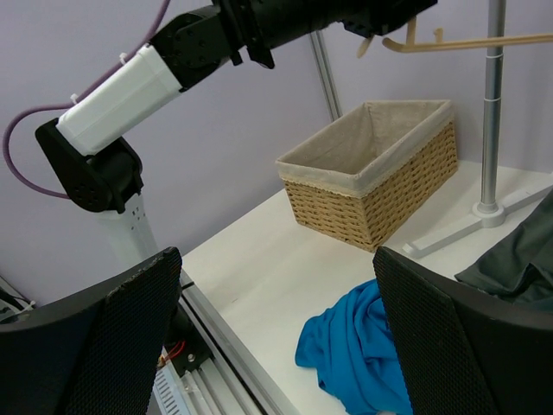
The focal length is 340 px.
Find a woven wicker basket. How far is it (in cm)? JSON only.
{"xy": [364, 173], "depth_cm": 61.4}
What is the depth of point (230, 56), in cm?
31.8
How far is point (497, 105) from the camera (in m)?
0.522
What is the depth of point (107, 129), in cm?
38.8
